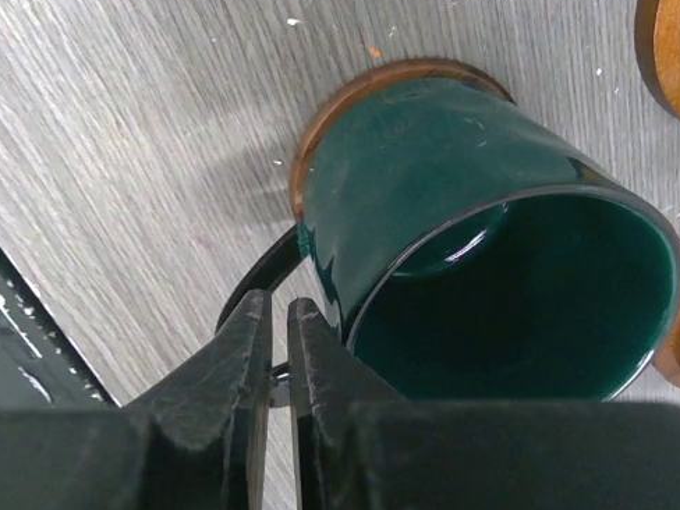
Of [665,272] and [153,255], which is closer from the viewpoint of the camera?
[665,272]

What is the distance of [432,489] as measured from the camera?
0.106ft

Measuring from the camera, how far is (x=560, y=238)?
19.7 centimetres

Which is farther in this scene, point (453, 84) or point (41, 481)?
point (453, 84)

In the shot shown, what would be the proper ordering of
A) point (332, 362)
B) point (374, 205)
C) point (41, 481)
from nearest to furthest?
1. point (41, 481)
2. point (332, 362)
3. point (374, 205)

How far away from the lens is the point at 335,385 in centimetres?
8.7

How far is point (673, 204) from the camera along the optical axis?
263 mm

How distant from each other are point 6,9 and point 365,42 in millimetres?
112

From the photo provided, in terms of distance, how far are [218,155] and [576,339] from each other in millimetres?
130

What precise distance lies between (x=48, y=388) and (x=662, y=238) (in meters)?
0.236

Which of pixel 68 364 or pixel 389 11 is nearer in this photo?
pixel 389 11

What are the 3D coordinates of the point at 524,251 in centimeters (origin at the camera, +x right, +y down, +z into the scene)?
(6.3, -0.1, 21.4)

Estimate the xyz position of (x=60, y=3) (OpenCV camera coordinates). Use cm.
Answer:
(-8.5, -7.6, 17.2)

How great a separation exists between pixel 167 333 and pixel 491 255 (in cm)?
13.4

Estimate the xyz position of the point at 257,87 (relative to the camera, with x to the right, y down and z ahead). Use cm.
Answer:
(-2.8, -5.6, 19.9)

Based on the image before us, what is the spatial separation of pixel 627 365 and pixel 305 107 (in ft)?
0.413

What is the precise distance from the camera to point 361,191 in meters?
0.158

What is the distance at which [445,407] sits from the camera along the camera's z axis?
0.035 metres

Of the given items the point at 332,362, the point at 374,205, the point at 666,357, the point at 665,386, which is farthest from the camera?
the point at 665,386

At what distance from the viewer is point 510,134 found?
0.154 metres

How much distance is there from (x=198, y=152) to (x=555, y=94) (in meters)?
0.130

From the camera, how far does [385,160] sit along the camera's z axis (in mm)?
160

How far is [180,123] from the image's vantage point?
20.1 centimetres
